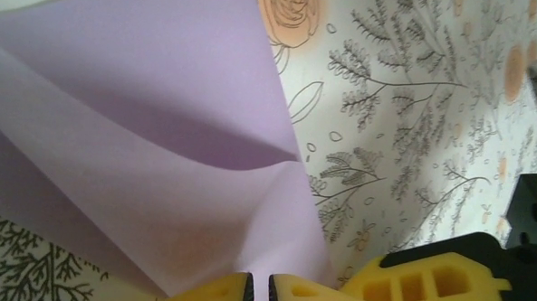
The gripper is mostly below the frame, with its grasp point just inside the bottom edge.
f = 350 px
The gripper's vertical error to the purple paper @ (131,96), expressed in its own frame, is 2 inches up.
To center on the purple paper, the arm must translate left.
